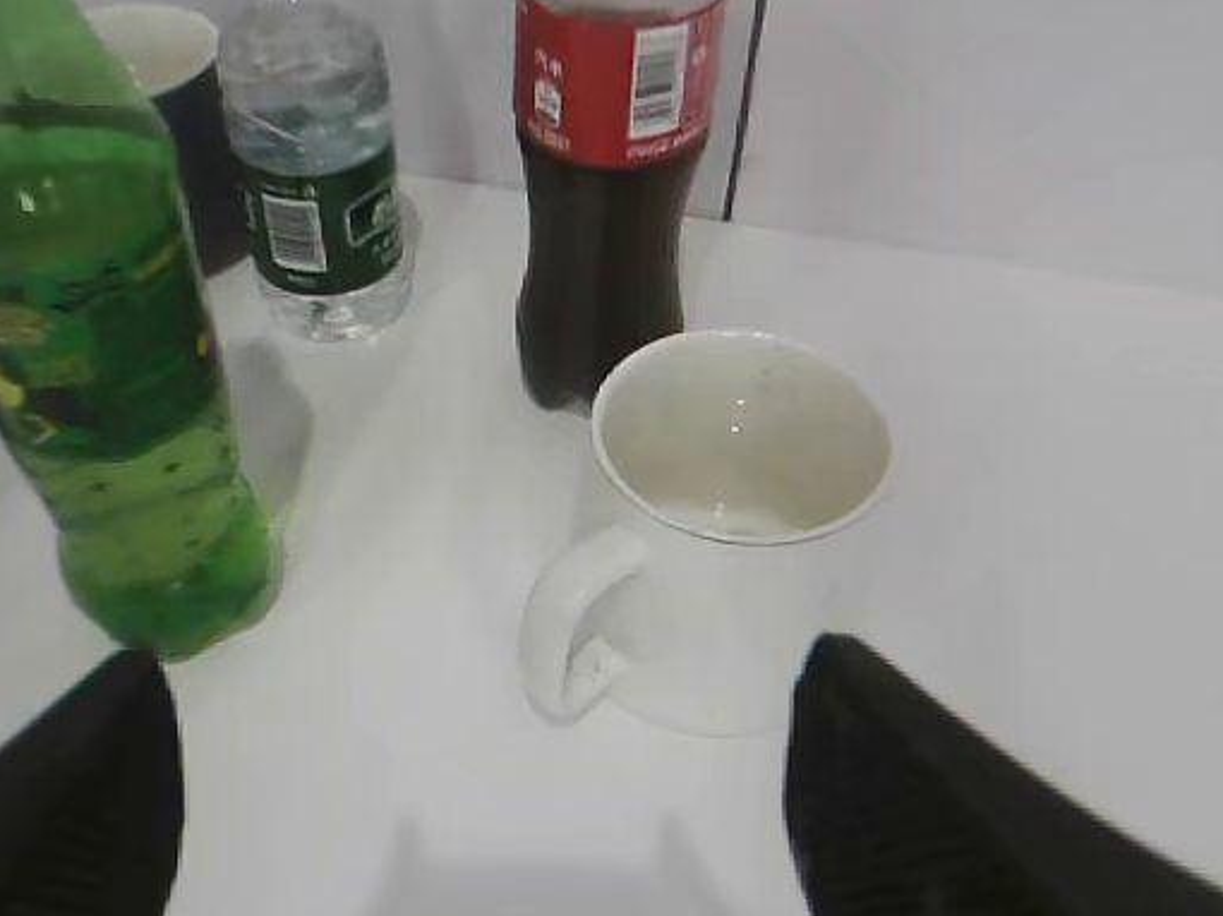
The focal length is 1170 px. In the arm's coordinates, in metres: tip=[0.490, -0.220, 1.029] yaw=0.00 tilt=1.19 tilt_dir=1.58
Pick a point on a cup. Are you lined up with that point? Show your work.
Cup: pixel (739, 447)
Spot straight below the gripper: below the image
Offset right in the image ~ 0.070 m
Offset up in the image ~ 0.172 m
Image right, in the arm's axes = (cos(yaw), sin(yaw)) = (cos(0.00), sin(0.00)) = (1.000, 0.000)
Image up, in the arm's axes = (-sin(yaw), cos(yaw)) = (0.000, 1.000)
Move = offset right * image right + offset up * image up = 0.070 * (1.000, 0.000) + 0.172 * (0.000, 1.000) = (0.070, 0.172) m
Goal = tip + move = (0.490, -0.220) + (0.070, 0.172) = (0.560, -0.048) m
Distance to move = sqrt(0.070**2 + 0.172**2) = 0.186 m
Lined up (within 0.02 m)? 0.186 >= 0.02, so no
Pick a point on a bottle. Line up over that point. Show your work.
Bottle: pixel (41, 161)
Spot straight below the gripper: below the image
Offset right in the image ~ -0.085 m
Offset up in the image ~ 0.142 m
Image right, in the arm's axes = (cos(yaw), sin(yaw)) = (cos(0.00), sin(0.00)) = (1.000, 0.000)
Image up, in the arm's axes = (-sin(yaw), cos(yaw)) = (0.000, 1.000)
Move = offset right * image right + offset up * image up = -0.085 * (1.000, 0.000) + 0.142 * (0.000, 1.000) = (-0.085, 0.142) m
Goal = tip + move = (0.490, -0.220) + (-0.085, 0.142) = (0.405, -0.078) m
Distance to move = sqrt((-0.085)**2 + 0.142**2) = 0.165 m
Lined up before moving (within 0.02 m)? 0.165 >= 0.02, so no
